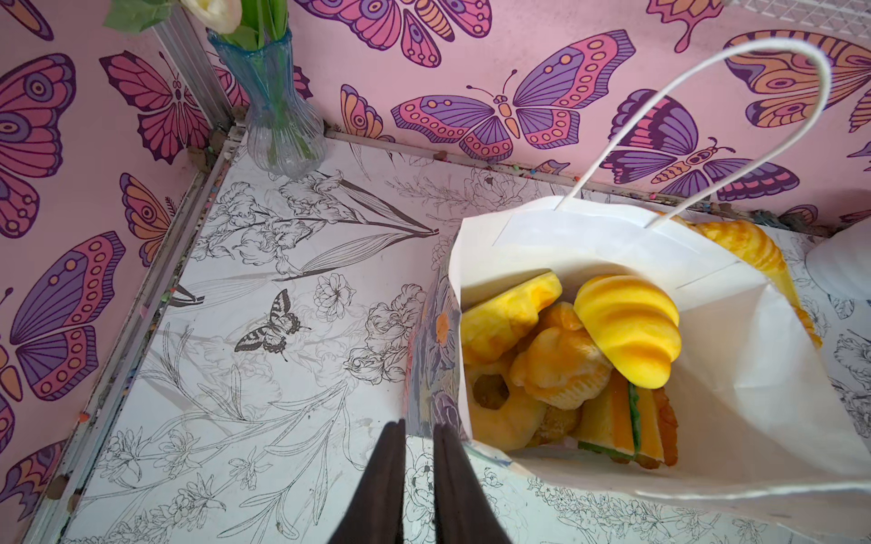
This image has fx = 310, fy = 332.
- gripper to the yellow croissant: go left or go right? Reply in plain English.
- Right.
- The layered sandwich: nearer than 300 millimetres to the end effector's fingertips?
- Yep
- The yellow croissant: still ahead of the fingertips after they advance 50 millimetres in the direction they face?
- Yep
